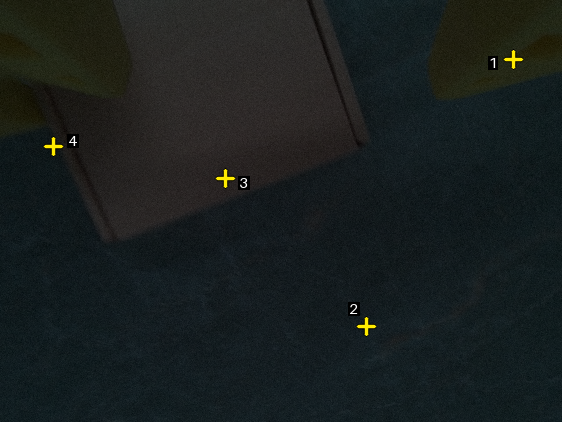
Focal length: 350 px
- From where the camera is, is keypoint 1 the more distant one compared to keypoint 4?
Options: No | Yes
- No
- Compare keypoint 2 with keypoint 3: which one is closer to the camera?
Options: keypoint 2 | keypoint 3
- keypoint 3
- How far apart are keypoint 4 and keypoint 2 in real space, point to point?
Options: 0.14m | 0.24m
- 0.24m
